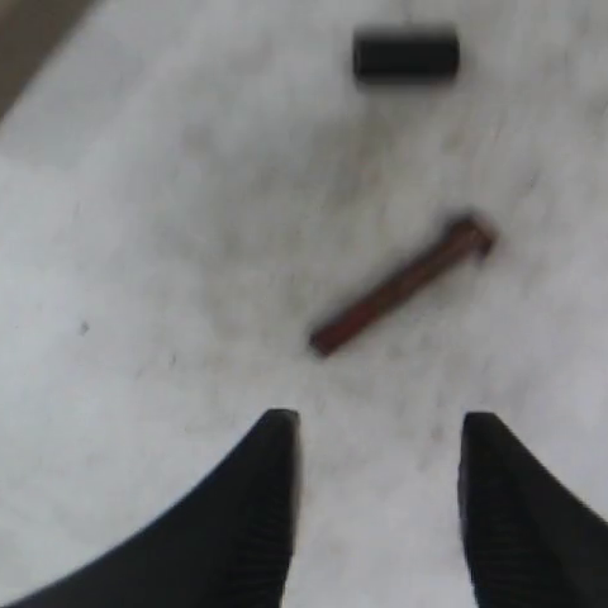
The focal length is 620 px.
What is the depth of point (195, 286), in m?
0.220
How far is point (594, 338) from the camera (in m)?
0.255
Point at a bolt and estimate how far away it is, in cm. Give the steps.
Position in the image: (400, 285)
Edges: (309, 338), (487, 226)
Size in pixels = √((487 - 309)² + (338 - 226)²) = 210 px
Actual size ≈ 8.4 cm
Distance from the camera = focal length × actual size / size in pixels = 620 × 8.4 / 210 = 24.8 cm
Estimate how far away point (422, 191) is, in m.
0.246
